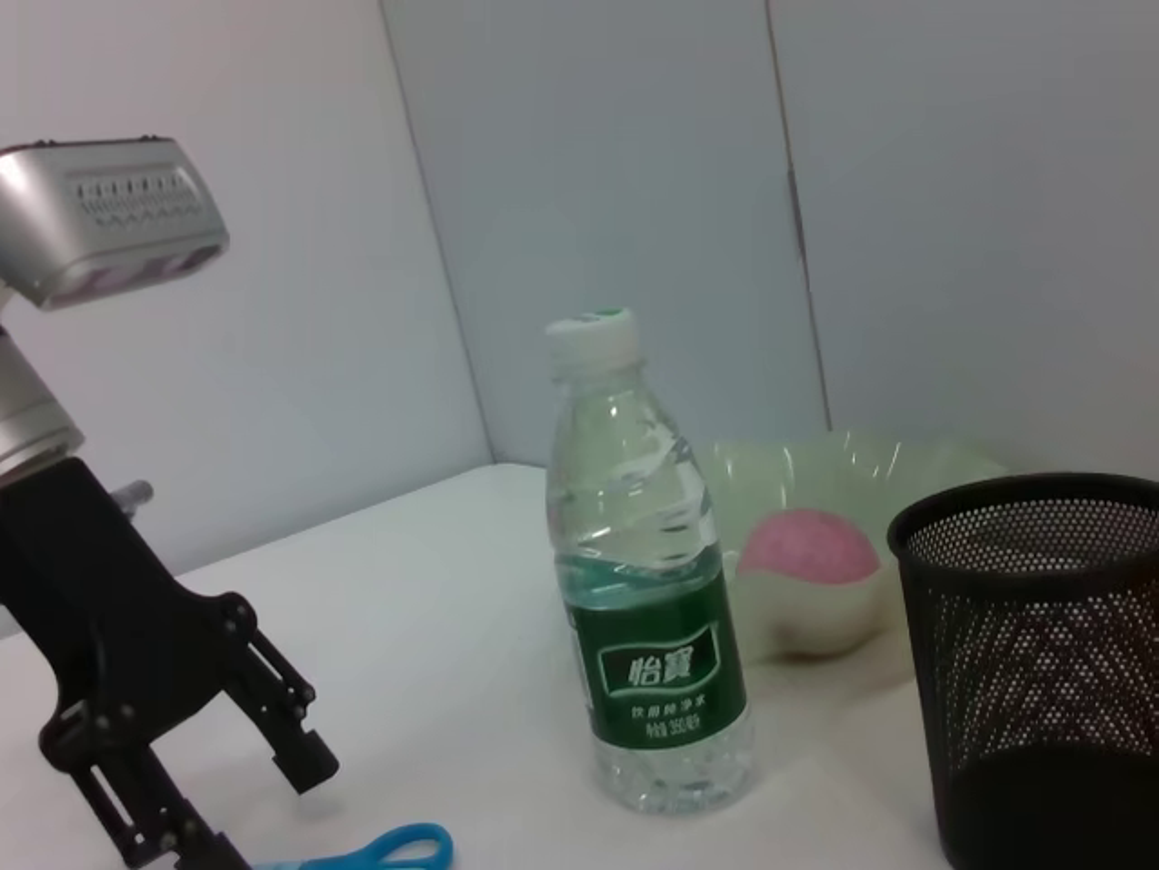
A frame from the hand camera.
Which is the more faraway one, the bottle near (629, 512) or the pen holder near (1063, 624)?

The bottle lies farther out.

